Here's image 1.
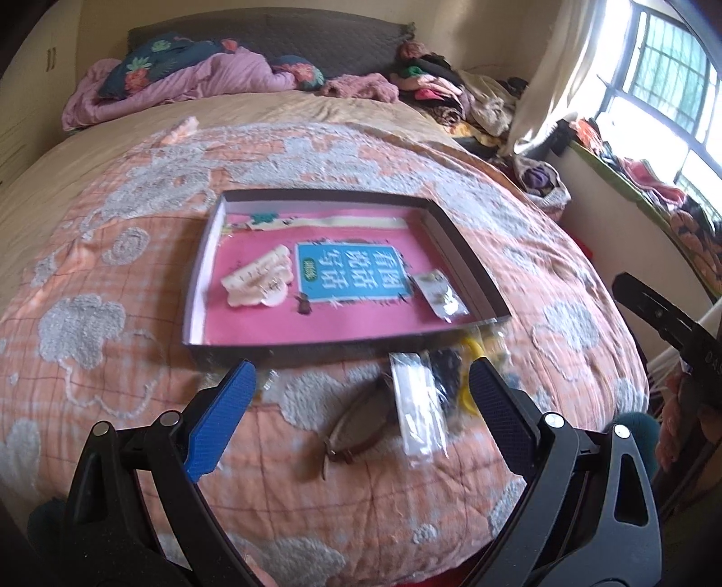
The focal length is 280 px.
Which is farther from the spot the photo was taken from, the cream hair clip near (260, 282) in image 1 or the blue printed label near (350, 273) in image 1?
blue printed label

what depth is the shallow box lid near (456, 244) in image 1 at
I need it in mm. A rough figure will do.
347

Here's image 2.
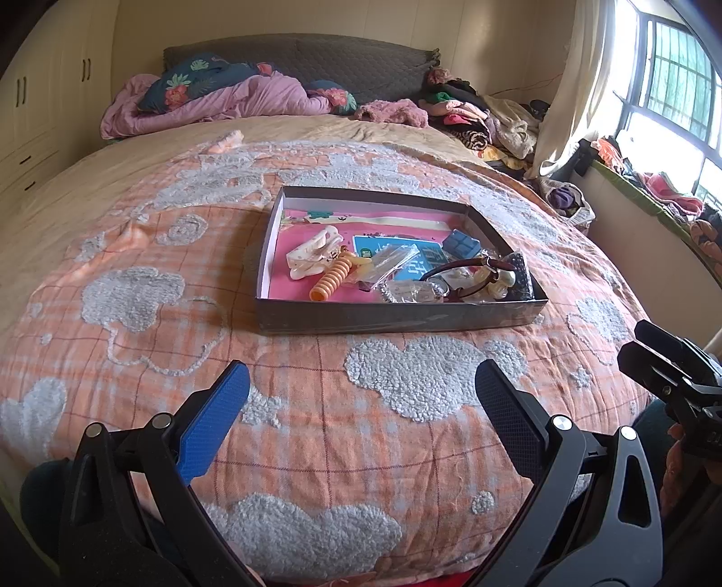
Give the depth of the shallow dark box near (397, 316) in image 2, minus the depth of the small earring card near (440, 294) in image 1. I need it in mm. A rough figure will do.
-60

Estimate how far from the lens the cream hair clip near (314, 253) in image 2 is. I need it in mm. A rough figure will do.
271

